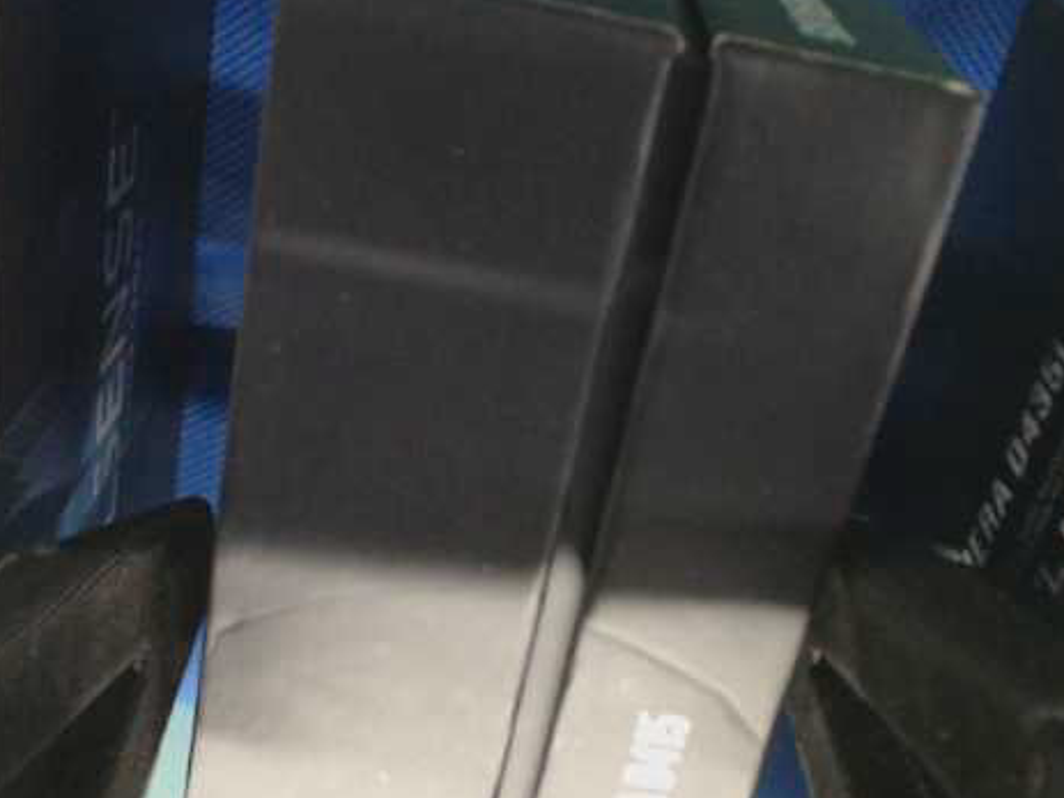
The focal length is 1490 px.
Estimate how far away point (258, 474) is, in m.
0.13
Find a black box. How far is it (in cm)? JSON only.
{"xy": [483, 100], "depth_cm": 11.4}
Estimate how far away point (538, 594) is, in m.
0.14
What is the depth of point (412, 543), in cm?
13.3
